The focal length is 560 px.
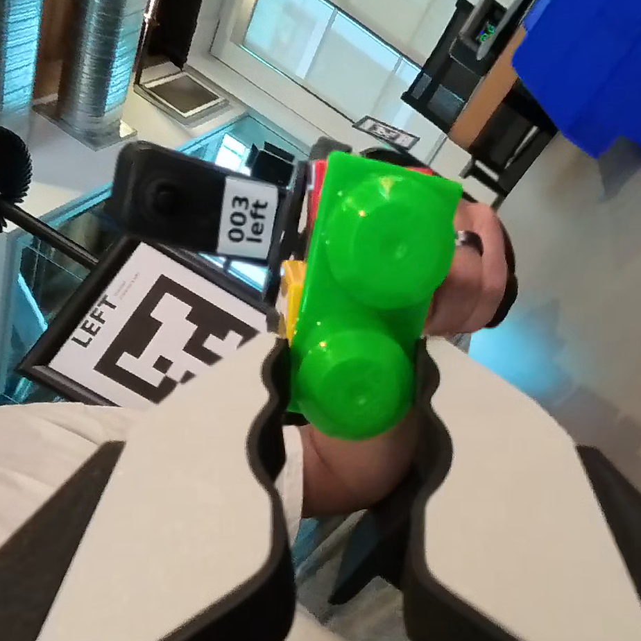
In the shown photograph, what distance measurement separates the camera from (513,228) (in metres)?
0.562

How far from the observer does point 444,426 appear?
0.308 feet

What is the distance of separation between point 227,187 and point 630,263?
20.4 centimetres

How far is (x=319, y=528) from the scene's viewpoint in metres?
0.903

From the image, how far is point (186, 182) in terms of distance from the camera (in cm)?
28.7

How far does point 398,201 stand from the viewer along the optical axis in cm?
11.4

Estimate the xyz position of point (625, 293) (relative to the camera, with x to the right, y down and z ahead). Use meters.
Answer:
(0.145, -0.011, 0.259)

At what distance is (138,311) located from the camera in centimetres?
72.9

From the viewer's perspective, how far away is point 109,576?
69 millimetres

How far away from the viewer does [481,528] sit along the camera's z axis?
0.242ft

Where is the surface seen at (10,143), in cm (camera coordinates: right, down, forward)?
(-89.1, -49.4, 175.2)

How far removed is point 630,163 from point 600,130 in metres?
0.052

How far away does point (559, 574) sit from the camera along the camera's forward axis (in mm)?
66

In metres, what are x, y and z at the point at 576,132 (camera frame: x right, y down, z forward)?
(0.149, -0.106, 0.329)
